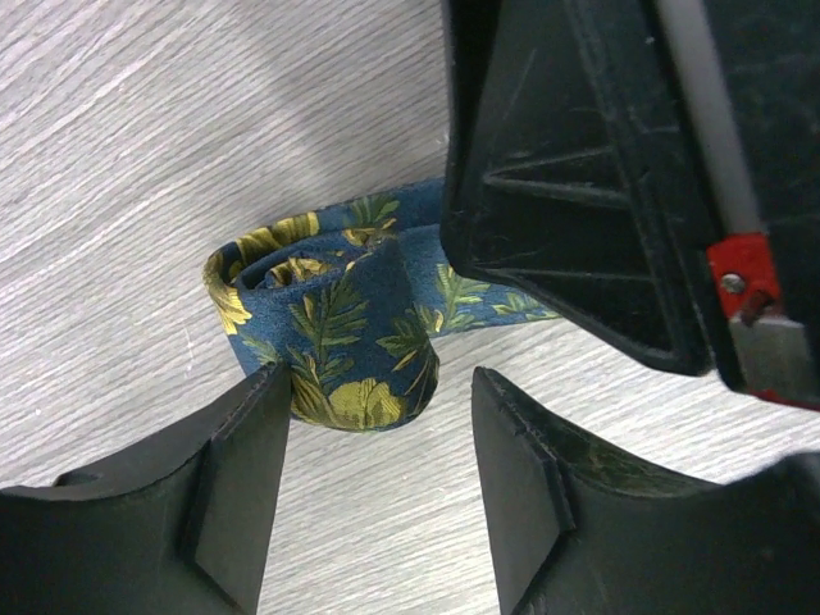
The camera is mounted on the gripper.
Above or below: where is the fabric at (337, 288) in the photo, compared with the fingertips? above
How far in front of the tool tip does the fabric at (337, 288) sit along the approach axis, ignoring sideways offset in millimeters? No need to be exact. 8
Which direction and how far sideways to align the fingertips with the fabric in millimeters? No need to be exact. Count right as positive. -10
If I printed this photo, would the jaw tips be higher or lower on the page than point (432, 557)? higher
